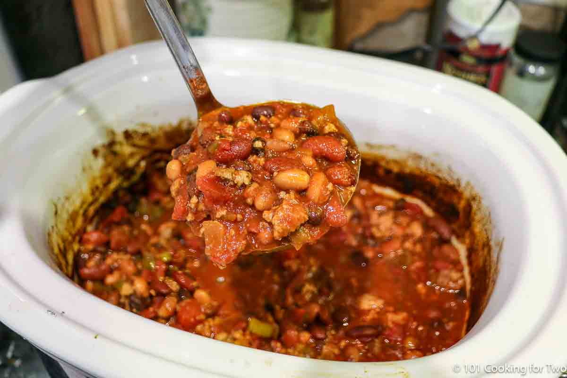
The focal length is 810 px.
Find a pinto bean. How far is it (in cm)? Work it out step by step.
Location: (292, 179)
Edges: (274, 179), (309, 179)
Span in the image = 309 - 274 = 35 px
Actual span: about 1.5 cm
Depth = focal length * actual span / span in the image = 810 * 1.5 / 35 = 34.7 cm
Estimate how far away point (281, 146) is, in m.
0.355
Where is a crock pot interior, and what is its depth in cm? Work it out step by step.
Location: (366, 123)
Edges: (43, 140), (502, 170)
Span in the image = sqrt((502 - 43)^2 + (170 - 140)^2) = 460 px
Actual span: about 23.6 cm
Depth = focal length * actual span / span in the image = 810 * 23.6 / 460 = 41.6 cm
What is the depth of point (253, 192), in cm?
34.3
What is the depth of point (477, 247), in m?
0.400
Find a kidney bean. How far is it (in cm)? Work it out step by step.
Location: (326, 148)
Edges: (305, 141), (346, 154)
Span in the image = sqrt((346 - 305)^2 + (154 - 141)^2) = 43 px
Actual span: about 1.9 cm
Depth = focal length * actual span / span in the image = 810 * 1.9 / 43 = 35.8 cm
